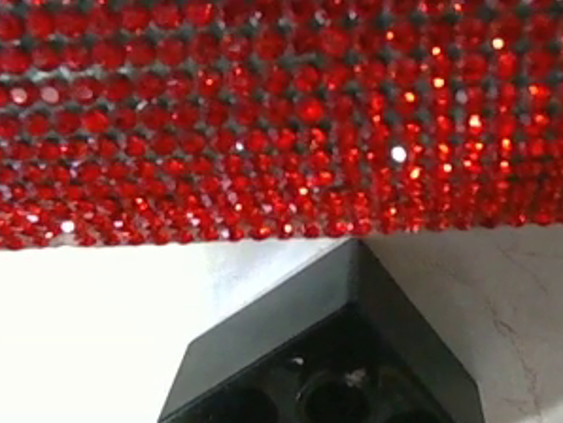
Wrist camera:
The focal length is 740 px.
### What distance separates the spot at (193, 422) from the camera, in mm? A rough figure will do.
94 mm

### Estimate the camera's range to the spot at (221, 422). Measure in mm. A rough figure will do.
90 mm

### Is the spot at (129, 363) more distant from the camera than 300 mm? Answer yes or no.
No

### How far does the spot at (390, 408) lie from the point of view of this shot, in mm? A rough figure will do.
92 mm

